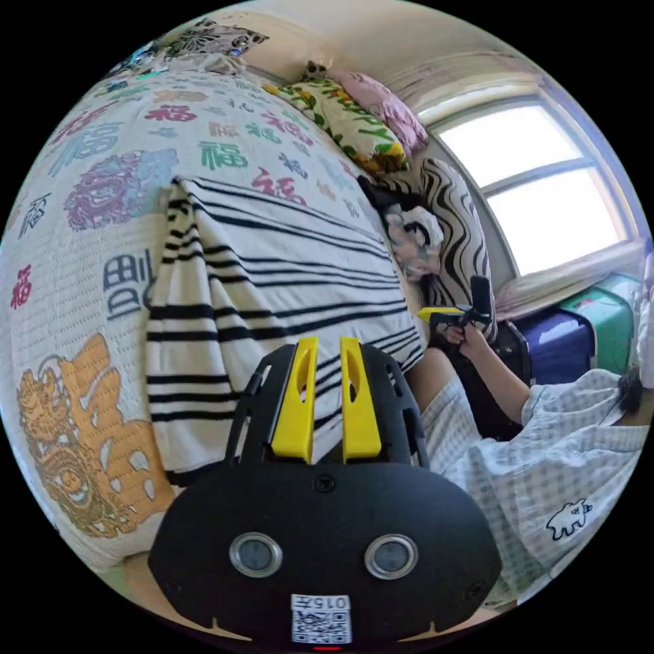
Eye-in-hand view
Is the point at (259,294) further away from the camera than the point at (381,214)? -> Nope
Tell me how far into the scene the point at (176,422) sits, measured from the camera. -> Approximately 12.2 centimeters
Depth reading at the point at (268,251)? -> Approximately 24.6 centimeters
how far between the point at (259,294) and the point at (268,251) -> Approximately 7.3 centimeters
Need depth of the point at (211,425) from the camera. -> Approximately 14.4 centimeters
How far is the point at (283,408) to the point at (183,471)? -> Approximately 14.6 centimeters
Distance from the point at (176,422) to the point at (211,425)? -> Approximately 3.3 centimeters
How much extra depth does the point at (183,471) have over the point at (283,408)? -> Approximately 3.5 centimeters
